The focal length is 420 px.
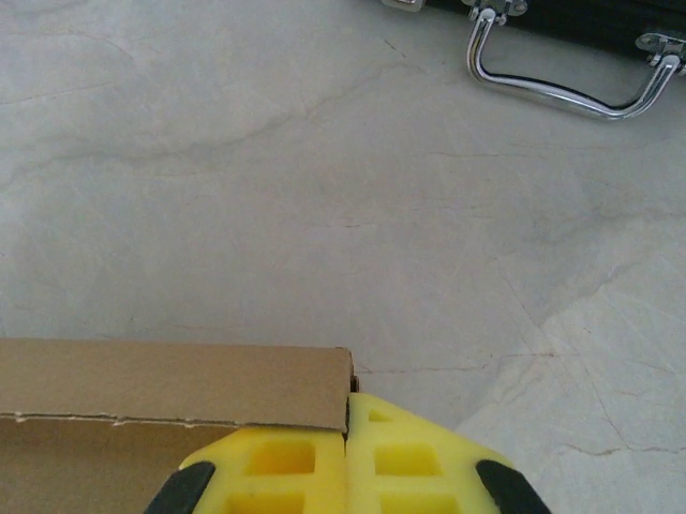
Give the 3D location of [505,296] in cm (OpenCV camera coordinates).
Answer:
(9.1, 2.0, 22.7)

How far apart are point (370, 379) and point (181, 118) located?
0.19 m

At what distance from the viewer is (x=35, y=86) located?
0.26 m

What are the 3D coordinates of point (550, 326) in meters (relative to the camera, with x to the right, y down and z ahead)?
(0.113, 0.036, 0.223)

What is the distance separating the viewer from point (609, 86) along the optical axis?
24.1 centimetres

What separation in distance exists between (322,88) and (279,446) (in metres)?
0.23

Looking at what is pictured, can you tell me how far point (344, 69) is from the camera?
25.4 centimetres

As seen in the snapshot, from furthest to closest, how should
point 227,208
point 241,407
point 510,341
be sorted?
point 227,208 → point 510,341 → point 241,407

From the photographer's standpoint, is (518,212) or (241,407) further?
(518,212)

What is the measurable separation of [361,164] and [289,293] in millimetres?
85

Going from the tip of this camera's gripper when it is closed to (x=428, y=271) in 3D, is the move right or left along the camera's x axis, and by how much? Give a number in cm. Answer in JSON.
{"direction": "right", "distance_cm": 4.8}

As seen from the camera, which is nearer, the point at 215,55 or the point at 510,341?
the point at 510,341

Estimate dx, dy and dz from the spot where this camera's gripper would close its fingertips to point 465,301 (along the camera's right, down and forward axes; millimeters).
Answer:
(68, -12, 135)

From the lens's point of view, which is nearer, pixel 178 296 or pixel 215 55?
pixel 178 296

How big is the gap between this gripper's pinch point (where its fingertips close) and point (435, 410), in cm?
14.4

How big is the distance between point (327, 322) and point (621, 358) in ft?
0.51

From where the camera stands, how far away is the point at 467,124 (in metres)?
0.24

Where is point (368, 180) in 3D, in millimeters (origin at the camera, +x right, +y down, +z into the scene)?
(17, -45, 242)

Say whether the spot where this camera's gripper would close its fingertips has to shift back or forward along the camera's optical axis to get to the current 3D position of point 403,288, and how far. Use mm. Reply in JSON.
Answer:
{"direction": "forward", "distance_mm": 138}

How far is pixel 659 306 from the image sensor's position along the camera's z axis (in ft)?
0.73

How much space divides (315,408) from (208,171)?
200 millimetres

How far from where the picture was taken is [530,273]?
228 millimetres

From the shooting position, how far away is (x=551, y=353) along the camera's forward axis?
221 millimetres

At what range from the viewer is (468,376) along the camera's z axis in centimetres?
22.2

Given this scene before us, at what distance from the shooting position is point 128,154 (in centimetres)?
25.3

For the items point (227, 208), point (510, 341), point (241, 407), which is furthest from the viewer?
point (227, 208)

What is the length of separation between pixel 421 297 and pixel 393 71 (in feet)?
0.45
